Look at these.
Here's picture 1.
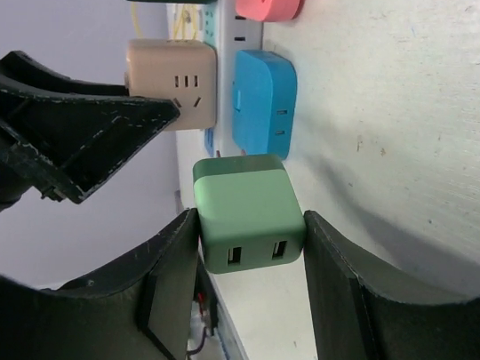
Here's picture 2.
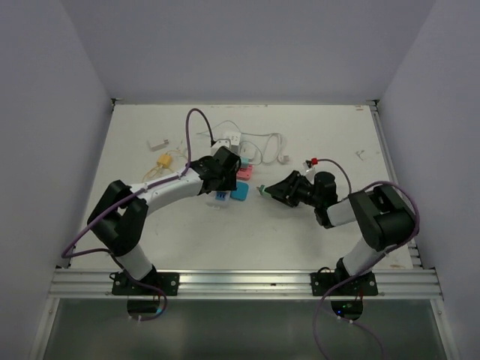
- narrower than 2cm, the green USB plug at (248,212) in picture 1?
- No.
